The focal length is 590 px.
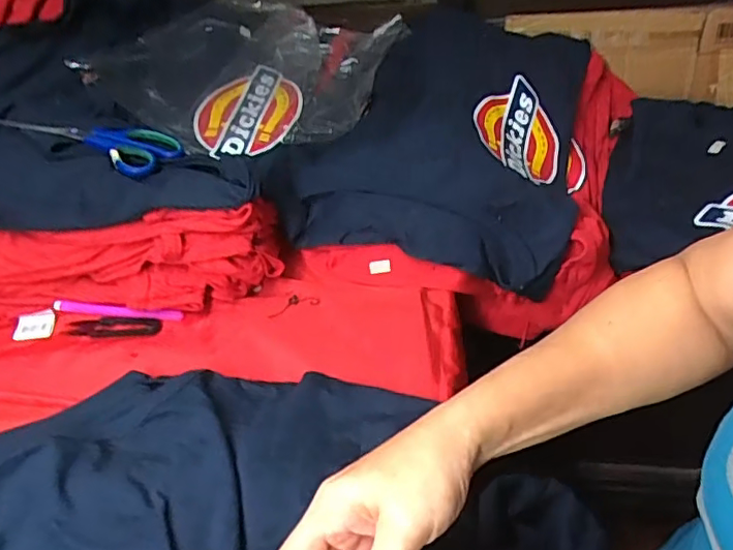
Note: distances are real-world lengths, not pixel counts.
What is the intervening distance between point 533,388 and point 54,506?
339 mm

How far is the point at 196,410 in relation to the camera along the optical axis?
1.545ft

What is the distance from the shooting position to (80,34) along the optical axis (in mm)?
722

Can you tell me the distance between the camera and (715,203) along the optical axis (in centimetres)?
71.3

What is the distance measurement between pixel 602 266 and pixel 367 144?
1.017 feet

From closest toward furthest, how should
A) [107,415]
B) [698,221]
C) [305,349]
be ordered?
[107,415] → [305,349] → [698,221]

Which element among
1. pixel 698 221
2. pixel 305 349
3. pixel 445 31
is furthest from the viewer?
pixel 445 31

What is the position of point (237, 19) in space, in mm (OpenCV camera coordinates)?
(-183, -366, 854)

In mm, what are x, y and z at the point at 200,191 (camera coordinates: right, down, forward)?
(-158, -80, 576)

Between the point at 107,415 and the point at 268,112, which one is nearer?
the point at 107,415

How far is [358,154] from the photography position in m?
0.683

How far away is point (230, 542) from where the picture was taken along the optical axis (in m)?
0.381

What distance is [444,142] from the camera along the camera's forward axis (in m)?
0.707

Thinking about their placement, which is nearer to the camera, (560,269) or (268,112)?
(560,269)

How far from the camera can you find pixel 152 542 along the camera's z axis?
39.3cm

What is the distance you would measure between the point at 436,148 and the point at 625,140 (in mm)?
329

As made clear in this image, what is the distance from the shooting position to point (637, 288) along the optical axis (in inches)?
14.80

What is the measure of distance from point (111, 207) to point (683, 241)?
2.152 feet

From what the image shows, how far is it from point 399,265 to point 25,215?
36.9cm

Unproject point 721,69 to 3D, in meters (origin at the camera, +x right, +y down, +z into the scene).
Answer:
(0.593, -0.344, 0.936)

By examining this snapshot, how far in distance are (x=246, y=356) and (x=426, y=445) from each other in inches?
10.43

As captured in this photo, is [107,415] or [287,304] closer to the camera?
[107,415]

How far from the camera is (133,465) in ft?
1.455
